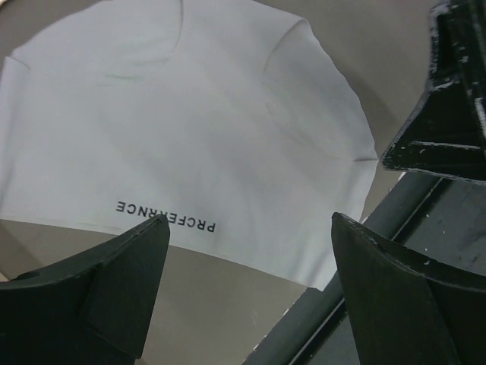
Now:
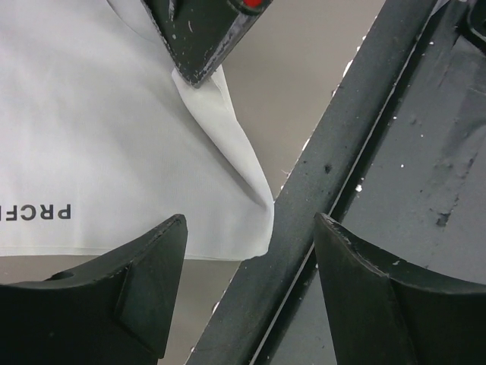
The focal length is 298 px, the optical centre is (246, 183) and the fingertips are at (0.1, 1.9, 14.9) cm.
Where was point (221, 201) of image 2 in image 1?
[306, 244]
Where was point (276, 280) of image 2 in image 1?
[323, 306]
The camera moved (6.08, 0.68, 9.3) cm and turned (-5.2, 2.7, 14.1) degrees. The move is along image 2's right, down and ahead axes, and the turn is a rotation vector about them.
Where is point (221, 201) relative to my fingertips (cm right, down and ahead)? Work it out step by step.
In image 1: (306, 244)
Lens distortion: small
With the camera's turn undone = (306, 244) rotated by (5.2, -2.7, -14.1) degrees = (300, 202)
Disparity in x = 300 - 221 = 79 px
Pixels from centre = 300 - 246 = 54 px
Depth = (focal length * move right - pixels from centre * move ahead) / disparity = (298 * 6.08 - 54 * 9.3) / 79 = (1811.84 - 502.2) / 79 = 1309.64 / 79 = 16.6 cm
Right of the camera = (x - centre x) * depth / focal length = (221 - 246) * 16.6 / 298 = -1.4 cm
Down from the camera = (y - centre y) * depth / focal length = (201 - 183) * 16.6 / 298 = 1.0 cm
Offset = (right, down, depth) - fingertips = (-1.4, 1.0, 16.6) - (0.1, 1.9, 14.9) = (-1.5, -0.9, 1.7) cm
If I closed now, would that point be between the fingertips? no
